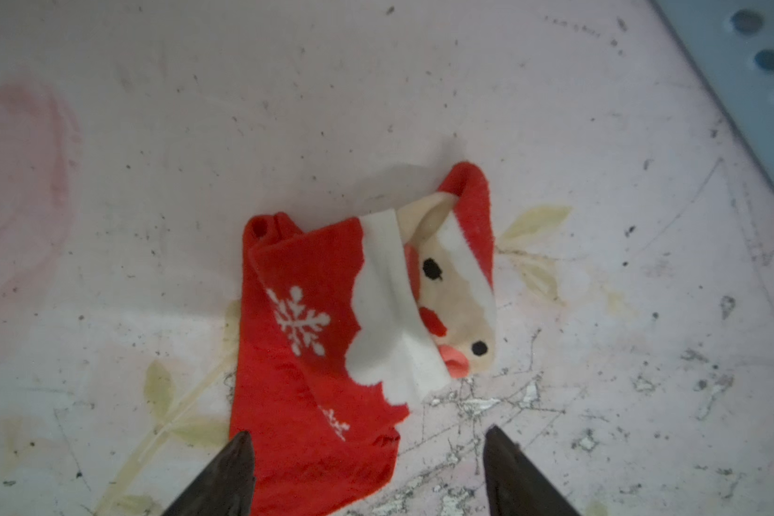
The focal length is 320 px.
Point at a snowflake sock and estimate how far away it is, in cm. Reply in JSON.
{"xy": [367, 301], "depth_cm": 10.9}
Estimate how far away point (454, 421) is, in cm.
15.0
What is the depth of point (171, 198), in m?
0.116
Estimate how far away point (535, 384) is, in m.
0.149
